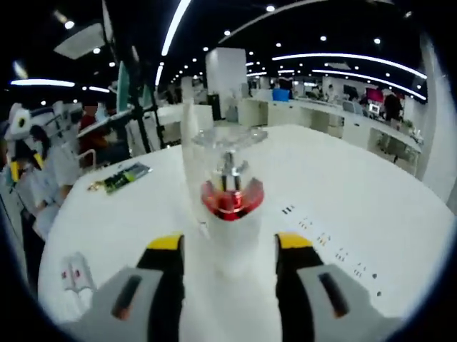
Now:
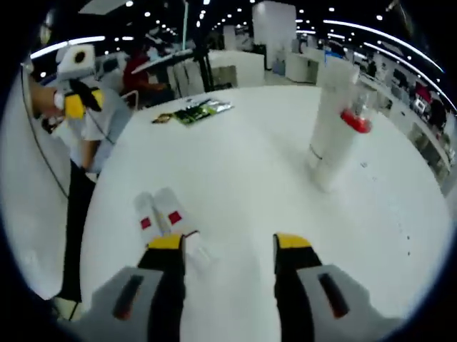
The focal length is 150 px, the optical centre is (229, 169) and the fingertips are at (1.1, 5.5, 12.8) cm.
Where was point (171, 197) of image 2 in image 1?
[79, 259]
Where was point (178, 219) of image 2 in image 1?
[79, 275]
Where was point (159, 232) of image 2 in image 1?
[71, 283]
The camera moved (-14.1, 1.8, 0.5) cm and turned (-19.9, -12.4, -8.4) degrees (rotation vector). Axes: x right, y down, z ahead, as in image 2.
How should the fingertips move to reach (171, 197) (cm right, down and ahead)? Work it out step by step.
Match in image 1: (79, 259)
Lens distortion: too large to triangulate
Depth: about 18.4 cm
Right of the camera: about -7.6 cm
Down from the camera: about 3.7 cm
Offset = (right, down, depth) - fingertips = (-7.6, 3.7, 18.4) - (1.1, 5.5, 12.8) = (-8.7, -1.8, 5.6) cm
Between the fingers? no
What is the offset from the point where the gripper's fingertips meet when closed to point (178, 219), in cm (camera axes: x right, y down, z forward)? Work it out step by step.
Match in image 1: (79, 275)
Lens distortion: too large to triangulate
Depth: about 16.1 cm
Right of the camera: about -6.0 cm
Down from the camera: about 5.9 cm
Offset = (right, down, depth) - fingertips = (-6.0, 5.9, 16.1) - (1.1, 5.5, 12.8) = (-7.1, 0.4, 3.3) cm
Between the fingers? no
